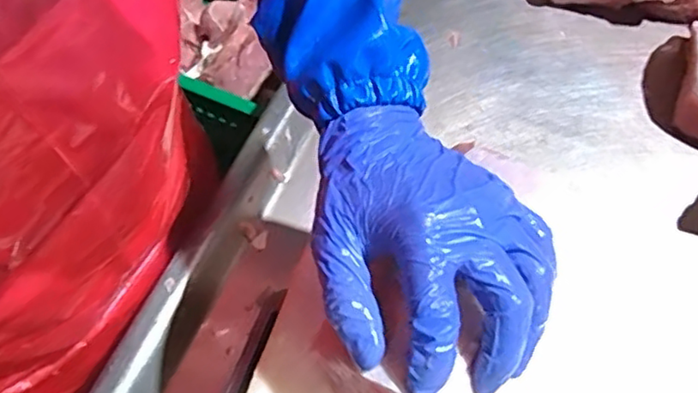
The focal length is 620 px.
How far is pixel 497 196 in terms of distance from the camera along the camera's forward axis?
0.307 m

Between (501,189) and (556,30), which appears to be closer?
(501,189)

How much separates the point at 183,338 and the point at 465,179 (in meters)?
0.300

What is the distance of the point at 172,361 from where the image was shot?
49.9 centimetres

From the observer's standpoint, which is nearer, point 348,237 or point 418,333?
point 418,333

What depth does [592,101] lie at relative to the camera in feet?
2.016

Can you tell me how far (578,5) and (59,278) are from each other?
574 millimetres

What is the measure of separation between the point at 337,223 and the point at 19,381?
0.945ft

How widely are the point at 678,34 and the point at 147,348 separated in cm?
60.4

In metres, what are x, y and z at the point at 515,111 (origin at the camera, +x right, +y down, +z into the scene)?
(0.165, -0.084, 0.609)

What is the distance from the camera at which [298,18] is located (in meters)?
0.335

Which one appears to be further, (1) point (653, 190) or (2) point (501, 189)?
(1) point (653, 190)

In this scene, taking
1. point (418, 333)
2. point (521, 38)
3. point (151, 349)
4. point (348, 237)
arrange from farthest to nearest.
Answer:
point (521, 38) > point (151, 349) > point (348, 237) > point (418, 333)

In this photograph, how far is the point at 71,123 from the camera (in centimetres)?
24.4

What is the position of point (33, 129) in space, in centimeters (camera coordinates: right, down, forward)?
(-11.6, -2.5, 22.8)

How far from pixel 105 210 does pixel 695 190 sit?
49.9 centimetres

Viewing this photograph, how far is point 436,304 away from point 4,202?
179mm

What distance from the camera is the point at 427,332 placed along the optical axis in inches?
10.52

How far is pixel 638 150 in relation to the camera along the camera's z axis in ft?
1.923

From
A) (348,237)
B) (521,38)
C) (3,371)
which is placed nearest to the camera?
(348,237)

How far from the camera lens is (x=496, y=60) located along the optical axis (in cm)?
64.4

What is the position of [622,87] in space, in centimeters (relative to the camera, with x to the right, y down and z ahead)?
(27.6, -11.1, 62.0)

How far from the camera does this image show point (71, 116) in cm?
24.0
